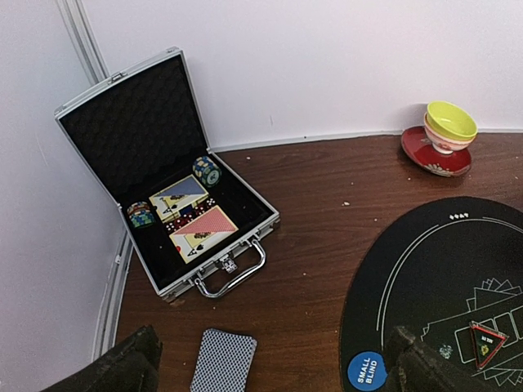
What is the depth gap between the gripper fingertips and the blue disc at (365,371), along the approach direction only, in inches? 3.9 inches
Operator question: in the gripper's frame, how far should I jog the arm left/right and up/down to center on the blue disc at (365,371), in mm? right: 110 millimeters / down: 198 millimeters
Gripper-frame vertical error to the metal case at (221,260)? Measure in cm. down: 13.2 centimeters
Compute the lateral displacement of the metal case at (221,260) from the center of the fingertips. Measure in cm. left: 6.8 centimeters
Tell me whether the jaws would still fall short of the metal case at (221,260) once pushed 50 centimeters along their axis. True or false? false
